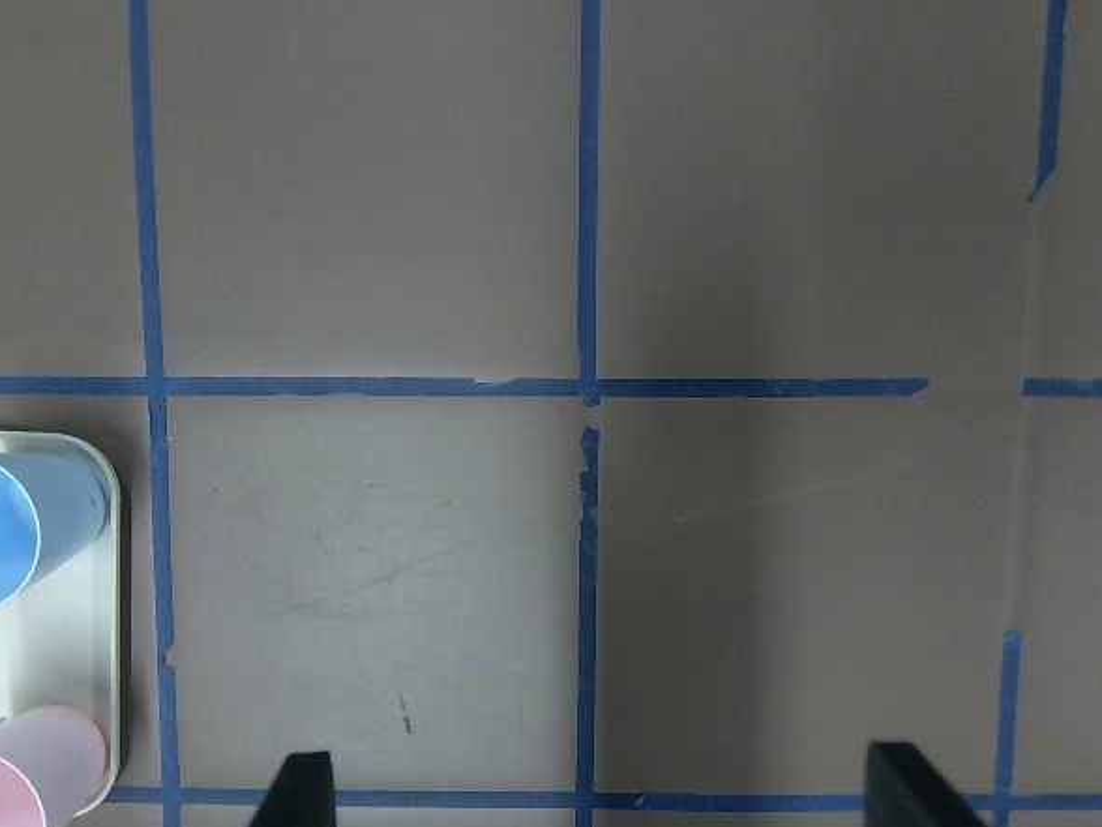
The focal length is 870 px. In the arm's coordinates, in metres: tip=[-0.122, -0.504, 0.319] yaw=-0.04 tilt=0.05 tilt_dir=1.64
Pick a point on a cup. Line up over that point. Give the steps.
Cup: at (8, 516)
Going straight down, the gripper lands at: (558, 517)
Offset right in the image: about -0.294 m
Offset up in the image: about 0.011 m
Image right, in the arm's axes = (cos(yaw), sin(yaw)) = (cos(-0.04), sin(-0.04)) = (0.999, -0.040)
Image up, in the arm's axes = (-sin(yaw), cos(yaw)) = (0.040, 0.999)
Move = offset right * image right + offset up * image up = -0.294 * (0.999, -0.040) + 0.011 * (0.040, 0.999) = (-0.293, 0.023) m
Target = tip + move = (-0.122, -0.504) + (-0.293, 0.023) = (-0.415, -0.481) m
Distance to move = sqrt((-0.293)^2 + 0.023^2) = 0.294 m
Already lined up (within 0.02 m)? 0.294 >= 0.02, so no
